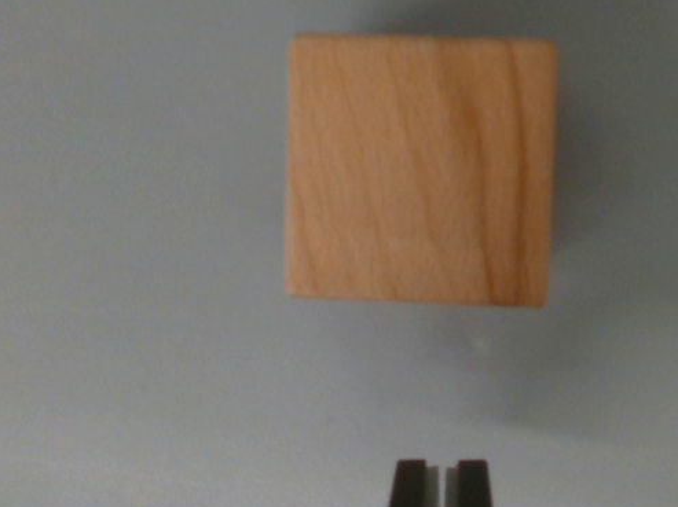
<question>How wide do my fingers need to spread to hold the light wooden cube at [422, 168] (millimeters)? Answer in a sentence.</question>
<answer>The real width of the light wooden cube at [422, 168] is roughly 44 millimeters.</answer>
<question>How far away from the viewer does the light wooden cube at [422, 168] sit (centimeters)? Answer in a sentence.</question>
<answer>The light wooden cube at [422, 168] lies at roughly 13.7 centimeters from the camera.</answer>
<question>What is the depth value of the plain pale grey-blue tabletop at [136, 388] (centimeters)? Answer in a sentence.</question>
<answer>From the lens, the plain pale grey-blue tabletop at [136, 388] is about 18.4 centimeters away.</answer>
